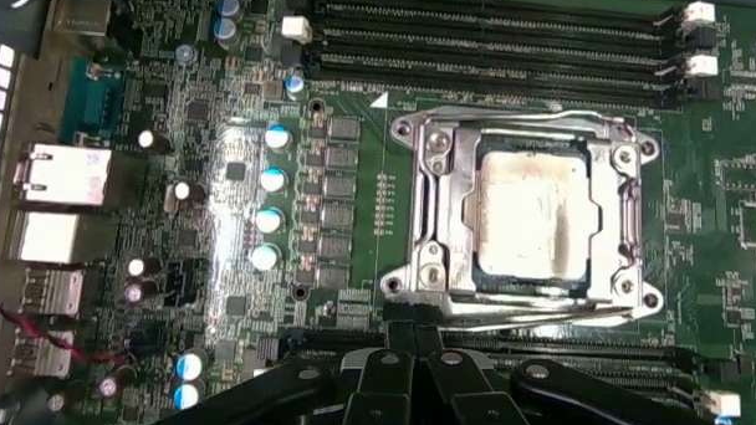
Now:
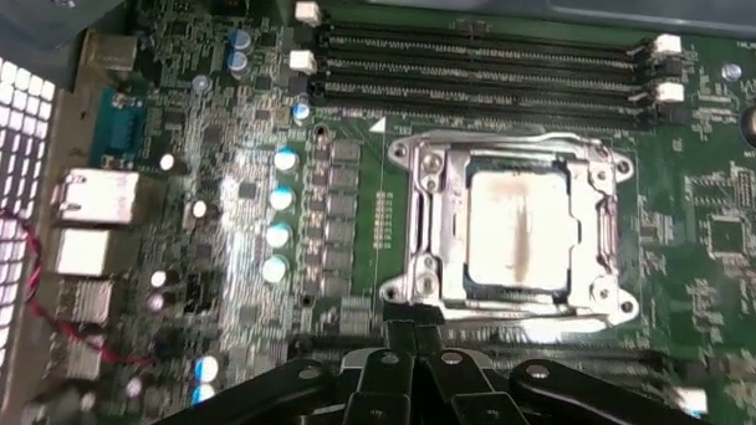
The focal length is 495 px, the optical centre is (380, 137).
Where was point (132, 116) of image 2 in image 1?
[108, 88]
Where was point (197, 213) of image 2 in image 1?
[179, 195]
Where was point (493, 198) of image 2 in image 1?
[505, 181]
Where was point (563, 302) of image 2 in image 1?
[582, 295]
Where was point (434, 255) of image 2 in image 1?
[440, 243]
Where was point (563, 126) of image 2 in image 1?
[582, 102]
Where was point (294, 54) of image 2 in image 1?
[286, 20]
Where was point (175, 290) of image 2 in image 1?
[156, 279]
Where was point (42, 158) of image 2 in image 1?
[1, 131]
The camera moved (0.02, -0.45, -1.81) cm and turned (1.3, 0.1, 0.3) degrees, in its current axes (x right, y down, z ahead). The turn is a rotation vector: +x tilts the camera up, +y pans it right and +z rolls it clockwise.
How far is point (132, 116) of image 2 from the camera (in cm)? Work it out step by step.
In image 1: (108, 88)
Lens distortion: small
With the camera's turn undone = (108, 88) rotated by (-1.3, -0.1, -0.3) degrees = (107, 101)
Parallax in x = 107 - 132 = -25 px
Pixels from centre = 107 - 380 = -273 px
Depth = (focal length * move right - pixels from centre * move ahead) / parallax = (495 * 0.02 - (-273) * (-1.81)) / (-25) = (9.9 - 494.13) / (-25) = -484.23 / (-25) = 19.4 cm
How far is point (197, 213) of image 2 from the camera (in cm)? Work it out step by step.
In image 1: (179, 195)
Lens distortion: small
With the camera's turn undone = (179, 195) rotated by (-1.3, -0.1, -0.3) degrees = (178, 208)
Parallax in x = 178 - 197 = -19 px
Pixels from centre = 178 - 380 = -202 px
Depth = (focal length * move right - pixels from centre * move ahead) / parallax = (495 * 0.02 - (-202) * (-1.81)) / (-19) = (9.9 - 365.62) / (-19) = -355.72 / (-19) = 18.7 cm
